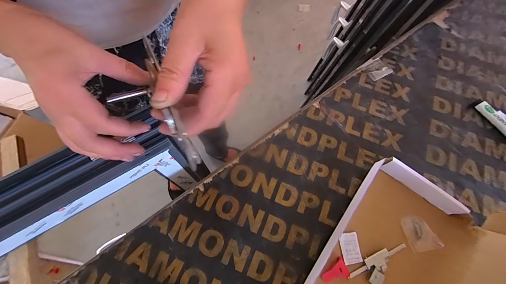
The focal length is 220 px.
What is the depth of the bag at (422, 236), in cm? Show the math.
Opposite edges: (404, 217), (431, 250)
Real size ≈ 6.0 cm
Size in pixels = √((431 − 404)² + (250 − 217)²) = 43 px
Distance from the camera = focal length × real size / size in pixels = 220 × 6.0 / 43 = 30.7 cm
